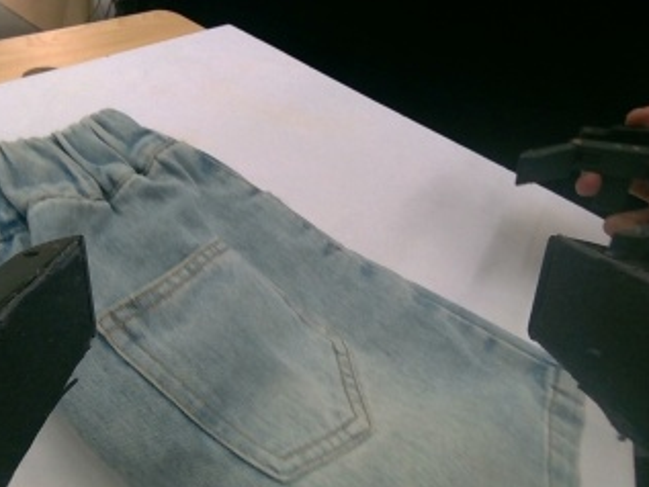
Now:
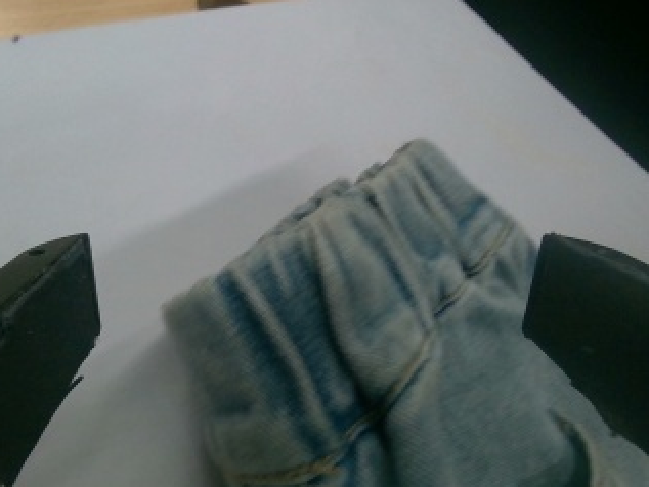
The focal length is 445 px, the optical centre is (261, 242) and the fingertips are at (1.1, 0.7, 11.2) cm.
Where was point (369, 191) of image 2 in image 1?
[55, 136]
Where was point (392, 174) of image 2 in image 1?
[74, 126]
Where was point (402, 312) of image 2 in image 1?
[61, 182]
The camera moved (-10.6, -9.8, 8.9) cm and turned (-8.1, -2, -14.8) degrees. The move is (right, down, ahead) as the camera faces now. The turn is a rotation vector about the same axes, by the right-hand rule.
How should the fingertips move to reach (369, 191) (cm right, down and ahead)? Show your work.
Same point in image 1: (55, 136)
Lens distortion: small
Corrected for the turn = (55, 136) rotated by (8.1, 2, 14.8) degrees = (106, 19)
Parallax in x = 106 − 369 = -263 px
Pixels from centre = 106 − 261 = -155 px
Depth = (focal length × move right − pixels from centre × move ahead) / parallax = (445 × (-10.6) − (-155) × 8.9) / (-263) = (-4717 − (-1379.5)) / (-263) = -3337.5 / (-263) = 12.7 cm
Right of the camera = (x − centre x) × depth / focal length = (369 − 261) × 12.7 / 445 = 3.1 cm
Down from the camera = (y − centre y) × depth / focal length = (191 − 242) × 12.7 / 445 = -1.5 cm
From the fingertips = (right, down, depth) − fingertips = (3.1, -1.5, 12.7) − (1.1, 0.7, 11.2) = (2.0, -2.2, 1.5) cm
Between the fingers? no
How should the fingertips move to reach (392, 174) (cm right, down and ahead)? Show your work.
Same point in image 1: (74, 126)
Lens distortion: small
Corrected for the turn = (74, 126) rotated by (8.1, 2, 14.8) degrees = (127, 14)
Parallax in x = 127 − 392 = -265 px
Pixels from centre = 127 − 261 = -134 px
Depth = (focal length × move right − pixels from centre × move ahead) / parallax = (445 × (-10.6) − (-134) × 8.9) / (-265) = (-4717 − (-1192.6)) / (-265) = -3524.4 / (-265) = 13.3 cm
Right of the camera = (x − centre x) × depth / focal length = (392 − 261) × 13.3 / 445 = 3.9 cm
Down from the camera = (y − centre y) × depth / focal length = (174 − 242) × 13.3 / 445 = -2.0 cm
From the fingertips = (right, down, depth) − fingertips = (3.9, -2.0, 13.3) − (1.1, 0.7, 11.2) = (2.8, -2.7, 2.1) cm
Between the fingers? no
